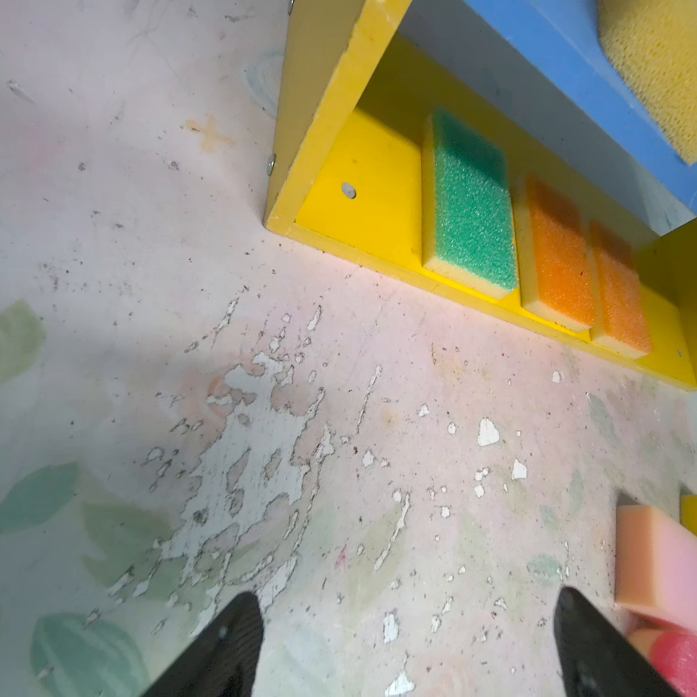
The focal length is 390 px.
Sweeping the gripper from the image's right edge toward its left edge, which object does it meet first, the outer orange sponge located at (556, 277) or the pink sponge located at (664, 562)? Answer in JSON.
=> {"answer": "the pink sponge"}
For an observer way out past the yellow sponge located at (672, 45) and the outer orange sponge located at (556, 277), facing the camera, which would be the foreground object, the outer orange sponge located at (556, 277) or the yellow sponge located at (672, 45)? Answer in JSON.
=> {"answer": "the outer orange sponge"}
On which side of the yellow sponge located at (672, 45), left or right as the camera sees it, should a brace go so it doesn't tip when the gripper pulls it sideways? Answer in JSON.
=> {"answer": "left"}
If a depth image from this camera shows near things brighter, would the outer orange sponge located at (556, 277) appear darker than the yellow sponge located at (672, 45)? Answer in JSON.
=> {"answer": "yes"}
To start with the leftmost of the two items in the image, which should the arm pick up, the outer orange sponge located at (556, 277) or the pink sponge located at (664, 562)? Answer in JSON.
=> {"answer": "the outer orange sponge"}
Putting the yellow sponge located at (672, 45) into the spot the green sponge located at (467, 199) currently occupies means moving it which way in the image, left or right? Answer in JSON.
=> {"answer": "left"}
